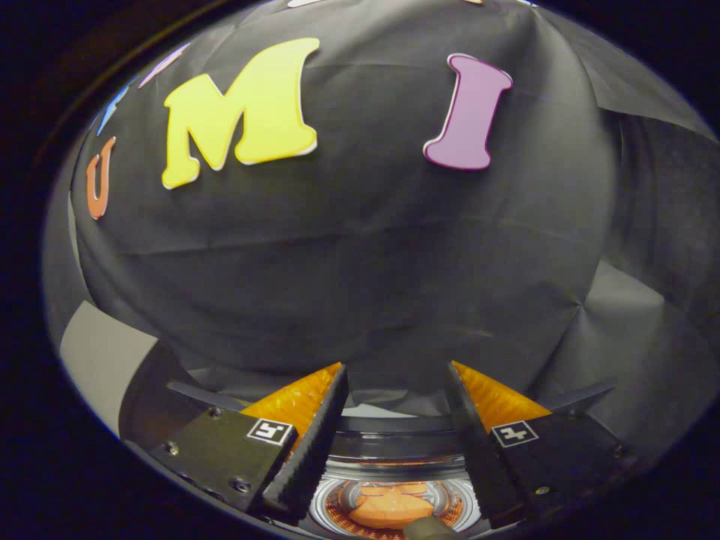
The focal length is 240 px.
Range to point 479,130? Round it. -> 30 cm
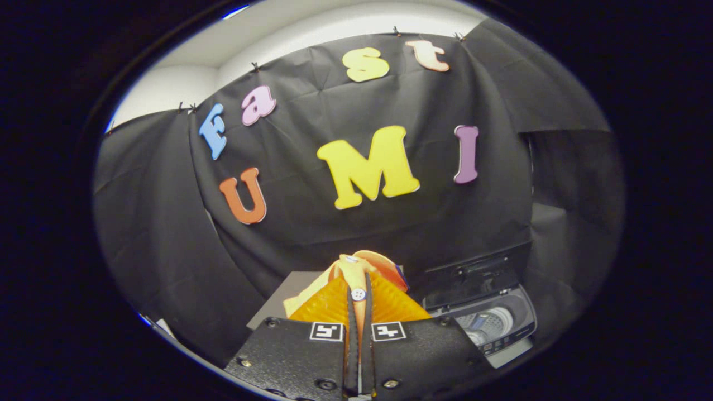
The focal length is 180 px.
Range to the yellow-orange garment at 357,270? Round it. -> 13 cm
